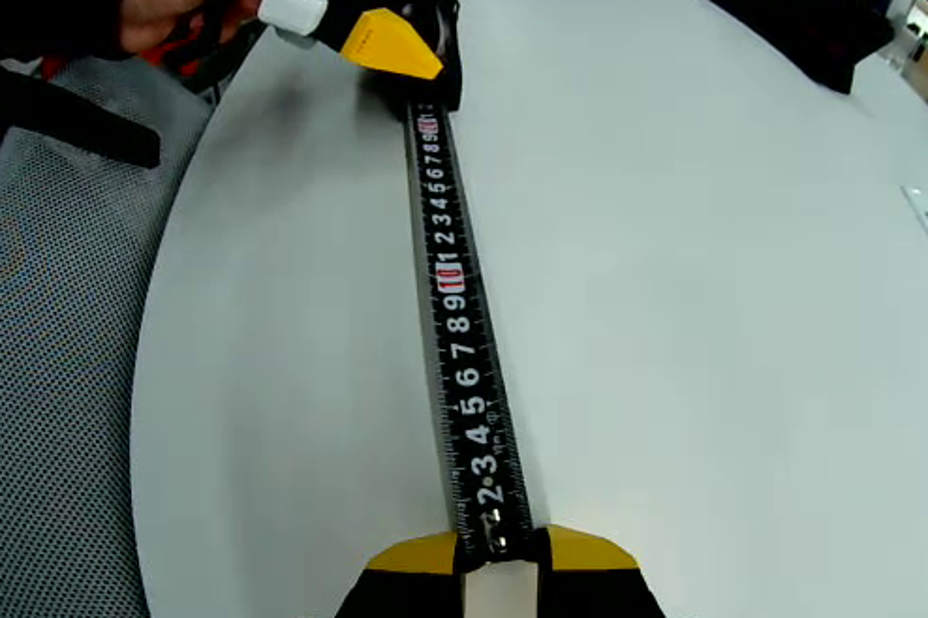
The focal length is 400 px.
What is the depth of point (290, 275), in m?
0.17
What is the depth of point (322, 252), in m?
0.17
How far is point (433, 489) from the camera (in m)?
0.13
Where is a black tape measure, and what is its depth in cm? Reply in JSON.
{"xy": [474, 427], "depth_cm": 11.7}
